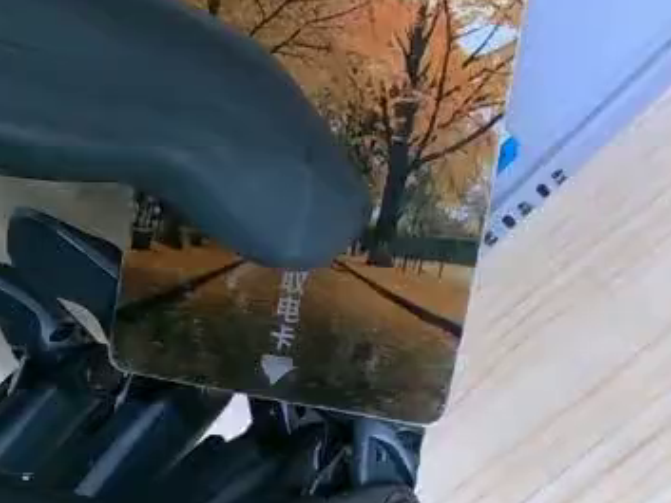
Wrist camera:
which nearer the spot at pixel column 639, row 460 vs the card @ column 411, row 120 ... the card @ column 411, row 120
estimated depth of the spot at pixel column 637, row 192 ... 17.3 centimeters
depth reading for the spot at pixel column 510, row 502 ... 19.4 centimeters
